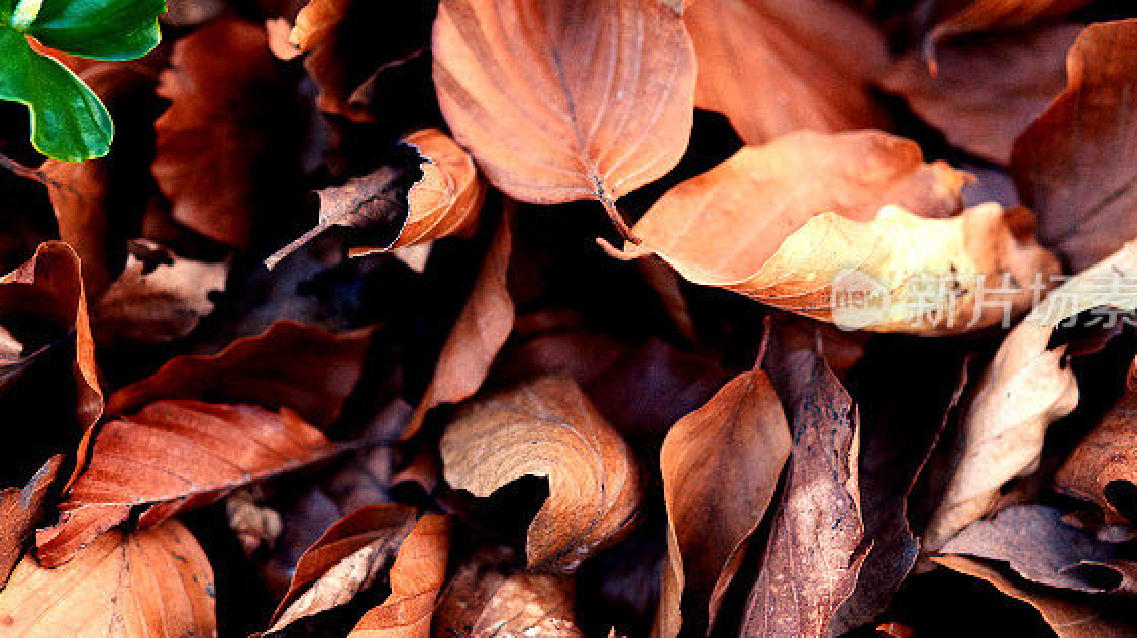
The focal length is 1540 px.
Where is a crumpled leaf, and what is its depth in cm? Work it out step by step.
Location: (847, 235)
Opposite edges: (653, 206), (1053, 267)
Apparent size = sqrt((1053 - 653)^2 + (267 - 206)^2) = 405 px
Real size ≈ 6.9 cm
Distance from the camera = focal length * real size / apparent size = 1540 * 6.9 / 405 = 26.2 cm
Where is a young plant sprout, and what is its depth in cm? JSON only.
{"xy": [15, 7], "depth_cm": 25.1}
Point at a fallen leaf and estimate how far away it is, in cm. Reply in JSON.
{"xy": [562, 59], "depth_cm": 26.8}
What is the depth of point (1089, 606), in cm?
24.6
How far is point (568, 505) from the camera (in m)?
0.24
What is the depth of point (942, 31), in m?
0.30
